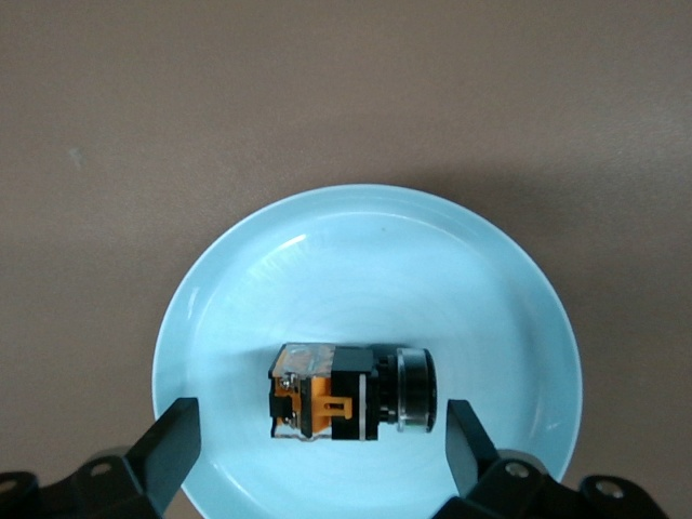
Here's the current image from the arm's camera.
the pale blue plate at (x=249, y=281) depth estimate:
0.188m
real distance the surface at (x=620, y=177) to the surface at (x=45, y=57):
0.259m
